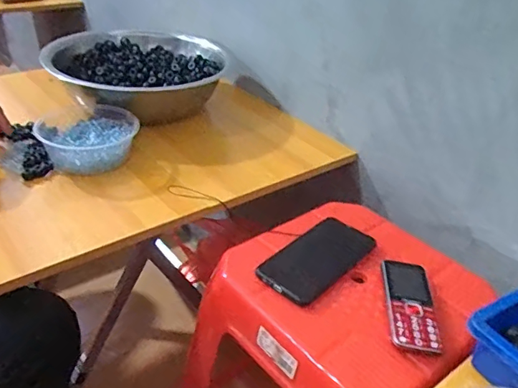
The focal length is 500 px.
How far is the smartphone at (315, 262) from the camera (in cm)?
61.2
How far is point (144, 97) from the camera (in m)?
0.823
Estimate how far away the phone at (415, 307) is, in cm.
55.2
